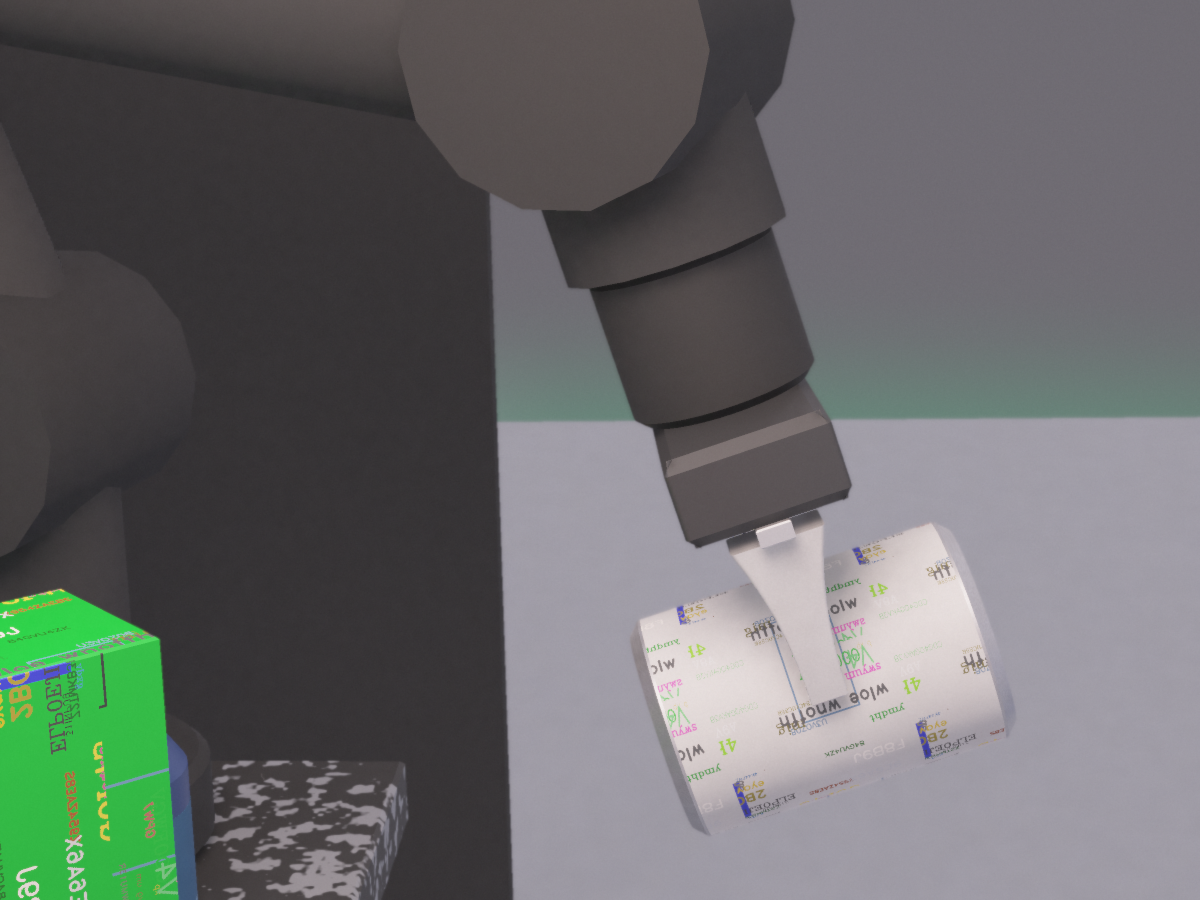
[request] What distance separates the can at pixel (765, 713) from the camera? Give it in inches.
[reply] 28.7
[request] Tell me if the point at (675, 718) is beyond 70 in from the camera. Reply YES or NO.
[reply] NO
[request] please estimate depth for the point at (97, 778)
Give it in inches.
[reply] 24.7
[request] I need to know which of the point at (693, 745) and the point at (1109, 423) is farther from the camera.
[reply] point at (1109, 423)
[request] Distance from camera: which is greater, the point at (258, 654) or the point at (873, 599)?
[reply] point at (258, 654)
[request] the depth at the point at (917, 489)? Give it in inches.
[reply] 186.6
